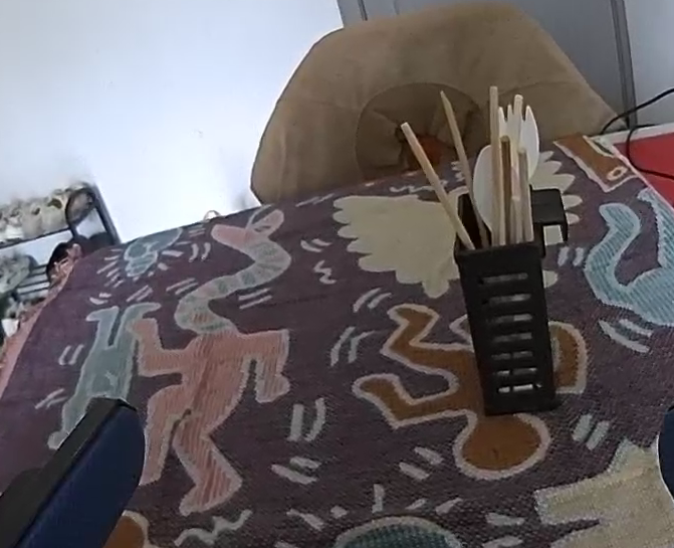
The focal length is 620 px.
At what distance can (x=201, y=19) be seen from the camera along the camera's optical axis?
1.793m

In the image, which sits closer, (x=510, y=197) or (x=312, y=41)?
(x=510, y=197)

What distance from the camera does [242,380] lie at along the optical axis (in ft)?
1.583

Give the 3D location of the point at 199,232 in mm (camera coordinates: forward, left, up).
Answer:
(763, 173, 50)

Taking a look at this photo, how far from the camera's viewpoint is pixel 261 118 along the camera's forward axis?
1961 mm

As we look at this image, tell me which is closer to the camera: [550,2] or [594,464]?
[594,464]

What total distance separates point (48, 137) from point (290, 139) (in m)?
1.473

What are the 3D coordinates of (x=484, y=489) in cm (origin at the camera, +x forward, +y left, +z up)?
(32.8, -8.1, -12.2)

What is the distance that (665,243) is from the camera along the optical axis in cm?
46.3

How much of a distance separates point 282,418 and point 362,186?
38.6 centimetres

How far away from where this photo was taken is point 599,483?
30.3cm

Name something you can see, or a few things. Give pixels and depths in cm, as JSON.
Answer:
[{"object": "tan chair", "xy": [390, 57], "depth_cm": 90.2}]

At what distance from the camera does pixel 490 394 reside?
14.50 inches

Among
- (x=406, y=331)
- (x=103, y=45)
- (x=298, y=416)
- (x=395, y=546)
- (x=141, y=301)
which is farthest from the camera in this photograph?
(x=103, y=45)

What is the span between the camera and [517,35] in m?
0.797

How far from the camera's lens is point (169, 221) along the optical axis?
218.0cm

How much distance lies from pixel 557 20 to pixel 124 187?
1577 mm

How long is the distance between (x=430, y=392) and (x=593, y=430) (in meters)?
0.115
